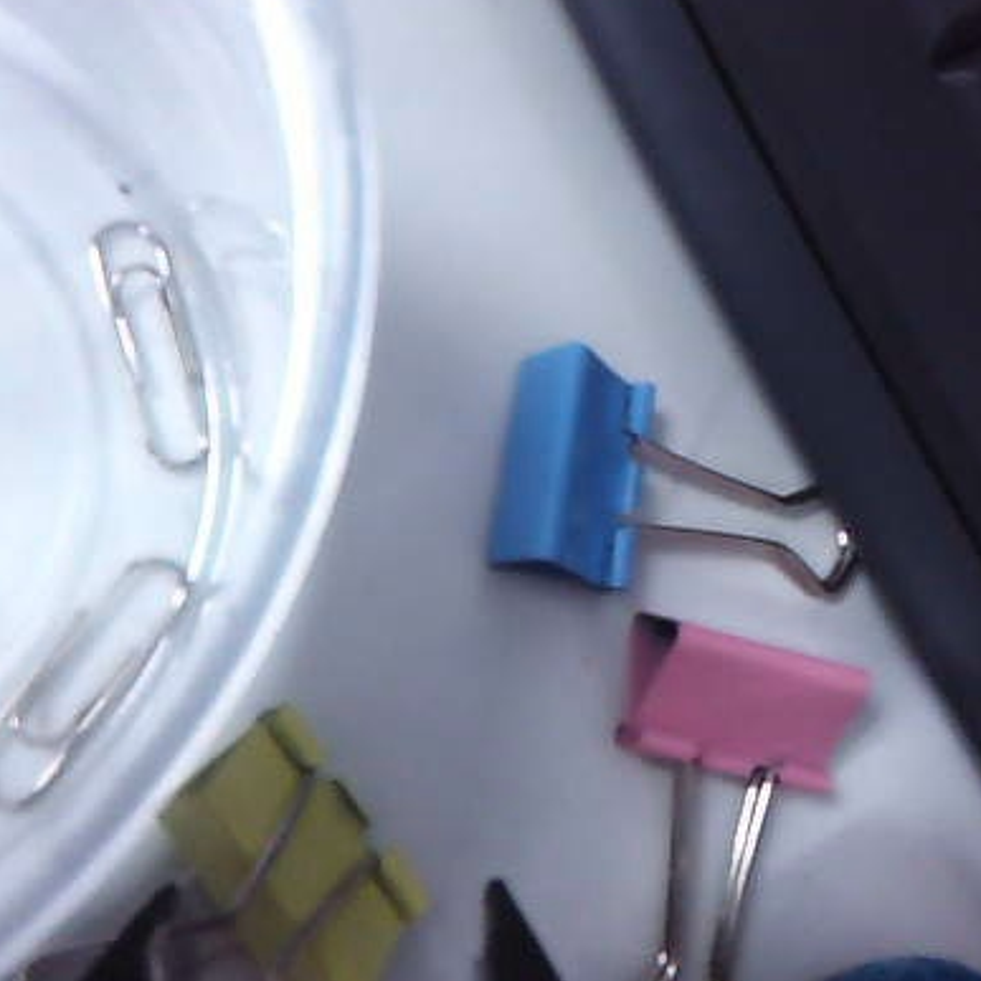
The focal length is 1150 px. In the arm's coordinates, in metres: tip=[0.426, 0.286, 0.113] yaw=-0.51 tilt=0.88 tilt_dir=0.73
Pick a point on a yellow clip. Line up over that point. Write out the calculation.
Yellow clip: pixel (292, 863)
Going straight down, the gripper lands at: (296, 879)
Offset right in the picture ~ 0.000 m
Offset up in the picture ~ 0.002 m
Picture right, in the arm's axes = (cos(yaw), sin(yaw)) = (cos(-0.51), sin(-0.51)) = (0.873, -0.488)
Picture up, in the arm's axes = (-sin(yaw), cos(yaw)) = (0.488, 0.873)
Move = offset right * picture right + offset up * picture up = 0.000 * (0.873, -0.488) + 0.002 * (0.488, 0.873) = (0.001, 0.002) m
New position = tip + move = (0.426, 0.286) + (0.001, 0.002) = (0.427, 0.288) m
Length of the move = sqrt(0.001**2 + 0.002**2) = 0.002 m
Lined up before the move (within 0.02 m)? 0.002 < 0.02, so yes
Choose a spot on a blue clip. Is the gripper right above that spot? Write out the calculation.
Blue clip: pixel (571, 495)
Going straight down, the gripper lands at: (296, 879)
Offset right in the picture ~ 0.028 m
Offset up in the picture ~ 0.040 m
Picture right, in the arm's axes = (cos(yaw), sin(yaw)) = (cos(-0.51), sin(-0.51)) = (0.873, -0.488)
Picture up, in the arm's axes = (-sin(yaw), cos(yaw)) = (0.488, 0.873)
Move = offset right * picture right + offset up * picture up = 0.028 * (0.873, -0.488) + 0.040 * (0.488, 0.873) = (0.044, 0.021) m
New position = tip + move = (0.426, 0.286) + (0.044, 0.021) = (0.470, 0.307) m
Length of the move = sqrt(0.044**2 + 0.021**2) = 0.049 m
Lined up (within 0.02 m)? 0.049 >= 0.02, so no
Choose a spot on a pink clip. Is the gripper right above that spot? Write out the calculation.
Pink clip: pixel (743, 711)
Going straight down, the gripper lands at: (296, 879)
Offset right in the picture ~ 0.051 m
Offset up in the picture ~ 0.017 m
Picture right, in the arm's axes = (cos(yaw), sin(yaw)) = (cos(-0.51), sin(-0.51)) = (0.873, -0.488)
Picture up, in the arm's axes = (-sin(yaw), cos(yaw)) = (0.488, 0.873)
Move = offset right * picture right + offset up * picture up = 0.051 * (0.873, -0.488) + 0.017 * (0.488, 0.873) = (0.053, -0.010) m
New position = tip + move = (0.426, 0.286) + (0.053, -0.010) = (0.479, 0.276) m
Length of the move = sqrt(0.053**2 + (-0.010)**2) = 0.054 m
Lined up (within 0.02 m)? 0.054 >= 0.02, so no
